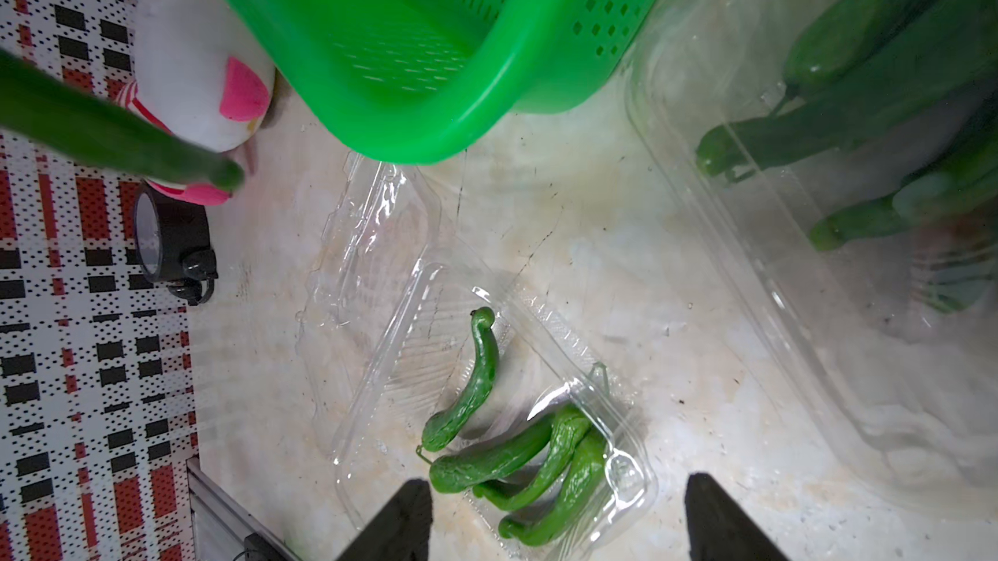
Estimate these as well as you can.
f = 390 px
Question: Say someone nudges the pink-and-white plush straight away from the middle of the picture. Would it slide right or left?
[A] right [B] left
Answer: [B]

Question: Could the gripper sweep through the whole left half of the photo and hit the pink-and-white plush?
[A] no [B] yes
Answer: [B]

